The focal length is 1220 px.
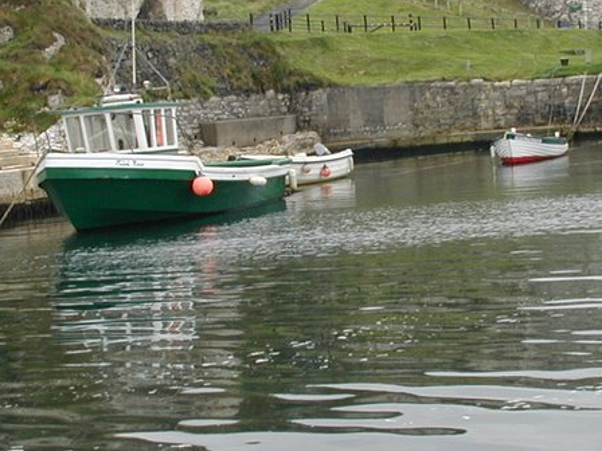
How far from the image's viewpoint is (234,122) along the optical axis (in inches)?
1839

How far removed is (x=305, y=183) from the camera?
39.2 meters

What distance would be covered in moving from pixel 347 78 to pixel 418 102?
3.47 m

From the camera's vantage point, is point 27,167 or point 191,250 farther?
point 27,167

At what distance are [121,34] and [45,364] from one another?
36541 mm

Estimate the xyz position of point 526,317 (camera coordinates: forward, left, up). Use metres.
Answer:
(11.38, -2.11, -0.86)

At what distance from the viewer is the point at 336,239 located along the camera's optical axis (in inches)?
828

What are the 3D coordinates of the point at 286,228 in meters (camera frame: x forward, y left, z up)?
(24.50, 0.27, -0.07)

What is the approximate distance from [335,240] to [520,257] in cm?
516

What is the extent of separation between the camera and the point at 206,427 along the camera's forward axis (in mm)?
7994

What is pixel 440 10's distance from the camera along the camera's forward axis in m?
64.5

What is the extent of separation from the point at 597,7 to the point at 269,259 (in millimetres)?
51673

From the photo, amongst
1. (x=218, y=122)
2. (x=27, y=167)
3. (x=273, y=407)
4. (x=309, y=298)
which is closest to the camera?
(x=273, y=407)

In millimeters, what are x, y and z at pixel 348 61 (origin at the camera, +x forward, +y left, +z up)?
(55210, -2164, 7433)

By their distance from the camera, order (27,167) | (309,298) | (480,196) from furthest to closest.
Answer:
(27,167), (480,196), (309,298)

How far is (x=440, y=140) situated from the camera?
51445 millimetres

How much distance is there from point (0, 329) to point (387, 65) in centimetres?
4306

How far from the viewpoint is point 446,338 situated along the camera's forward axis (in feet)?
34.7

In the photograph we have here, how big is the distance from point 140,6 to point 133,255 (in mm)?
32872

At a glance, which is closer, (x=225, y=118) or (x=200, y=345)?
(x=200, y=345)

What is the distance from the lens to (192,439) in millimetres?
7713

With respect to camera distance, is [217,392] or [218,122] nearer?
[217,392]

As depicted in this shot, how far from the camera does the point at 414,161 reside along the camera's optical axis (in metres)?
45.9
